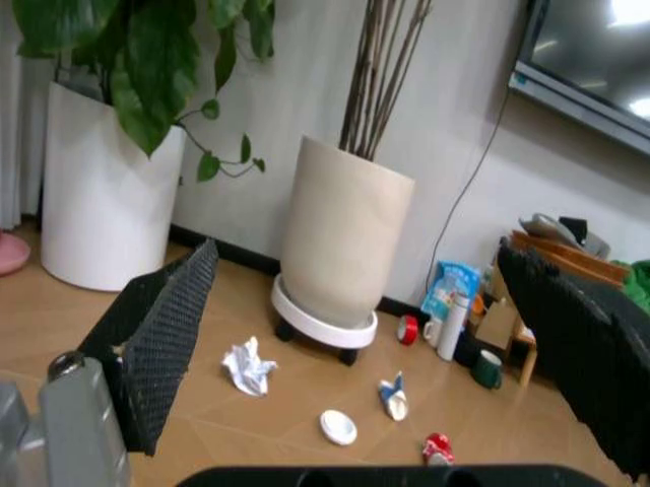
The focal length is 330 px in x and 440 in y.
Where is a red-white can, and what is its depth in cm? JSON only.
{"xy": [439, 446], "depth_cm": 84.7}
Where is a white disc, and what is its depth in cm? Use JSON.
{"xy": [336, 427], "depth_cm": 81.8}
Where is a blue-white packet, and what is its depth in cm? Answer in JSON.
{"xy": [393, 399], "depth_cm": 94.9}
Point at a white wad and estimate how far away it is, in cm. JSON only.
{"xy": [247, 366], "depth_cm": 83.9}
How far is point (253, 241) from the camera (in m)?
1.501
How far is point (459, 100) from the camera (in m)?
1.480
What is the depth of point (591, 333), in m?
0.085
